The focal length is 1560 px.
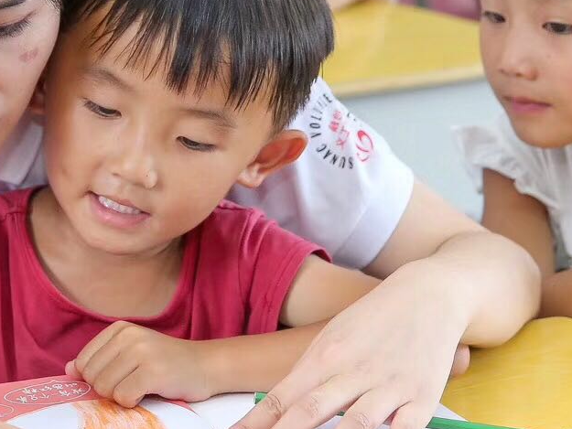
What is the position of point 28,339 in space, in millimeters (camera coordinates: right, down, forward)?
(-203, 99, 1227)

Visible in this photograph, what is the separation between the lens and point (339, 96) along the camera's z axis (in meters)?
2.14

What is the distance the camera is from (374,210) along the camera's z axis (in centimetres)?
139

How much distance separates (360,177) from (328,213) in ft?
0.15

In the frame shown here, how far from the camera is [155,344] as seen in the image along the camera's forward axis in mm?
1152

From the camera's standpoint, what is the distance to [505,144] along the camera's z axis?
1722mm

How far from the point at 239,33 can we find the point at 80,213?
187 millimetres

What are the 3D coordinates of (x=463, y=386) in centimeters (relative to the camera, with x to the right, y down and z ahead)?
(13, 13, 121)

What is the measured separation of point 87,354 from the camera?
1.15m

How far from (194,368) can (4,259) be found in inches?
8.0

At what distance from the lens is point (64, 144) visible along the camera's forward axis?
1204 mm

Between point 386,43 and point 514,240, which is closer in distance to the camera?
point 514,240

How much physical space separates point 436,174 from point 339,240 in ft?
3.02

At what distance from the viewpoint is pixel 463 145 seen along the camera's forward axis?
1.73 metres

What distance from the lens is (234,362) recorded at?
1.17 metres

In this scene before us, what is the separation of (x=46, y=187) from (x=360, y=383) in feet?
1.21

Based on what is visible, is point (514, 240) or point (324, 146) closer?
point (324, 146)

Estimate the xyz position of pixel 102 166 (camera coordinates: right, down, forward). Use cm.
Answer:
(-14, -4, 118)

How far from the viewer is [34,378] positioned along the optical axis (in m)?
1.21

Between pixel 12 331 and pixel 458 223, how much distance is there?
421 millimetres

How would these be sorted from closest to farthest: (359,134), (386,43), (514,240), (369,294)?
(369,294), (359,134), (514,240), (386,43)

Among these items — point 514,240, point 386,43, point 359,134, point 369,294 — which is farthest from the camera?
point 386,43

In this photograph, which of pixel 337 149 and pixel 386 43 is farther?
pixel 386 43
